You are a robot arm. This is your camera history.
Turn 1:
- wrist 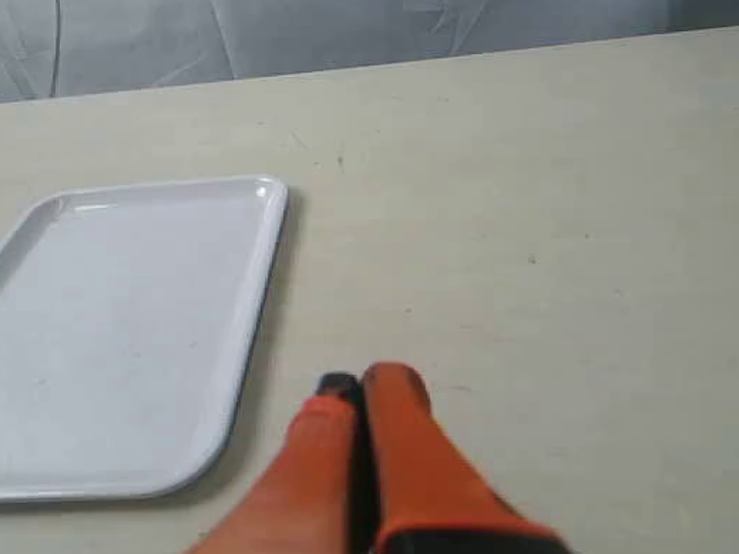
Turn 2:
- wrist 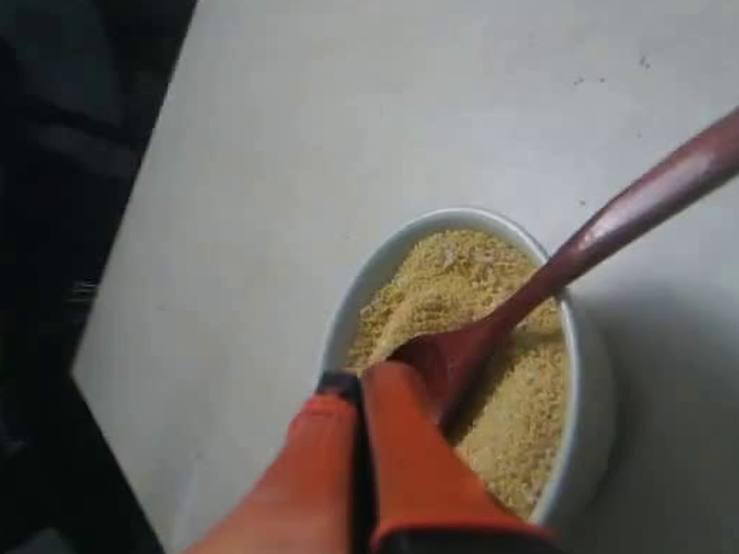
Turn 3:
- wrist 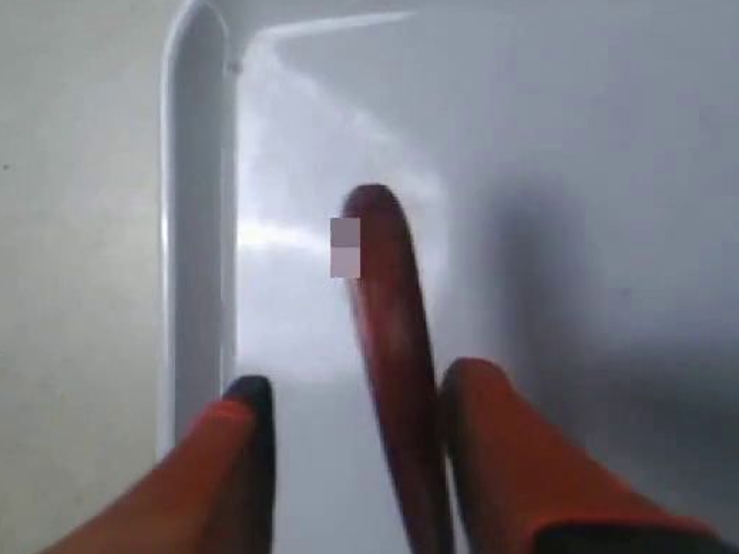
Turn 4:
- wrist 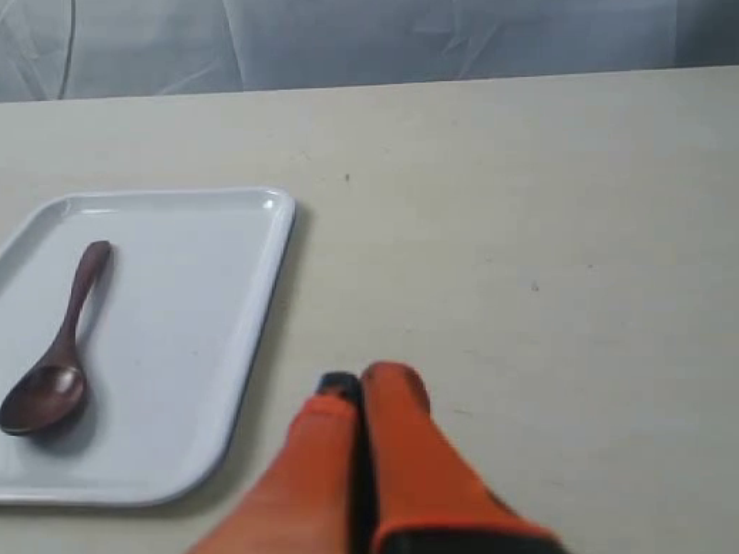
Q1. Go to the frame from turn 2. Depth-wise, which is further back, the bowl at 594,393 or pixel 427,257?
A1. pixel 427,257

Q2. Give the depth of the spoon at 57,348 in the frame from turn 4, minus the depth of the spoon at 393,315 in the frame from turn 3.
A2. 28.7 cm

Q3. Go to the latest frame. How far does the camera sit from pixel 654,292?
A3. 40.0 cm

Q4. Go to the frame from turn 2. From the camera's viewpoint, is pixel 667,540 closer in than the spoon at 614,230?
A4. no

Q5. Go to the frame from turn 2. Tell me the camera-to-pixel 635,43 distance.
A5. 27.5 cm

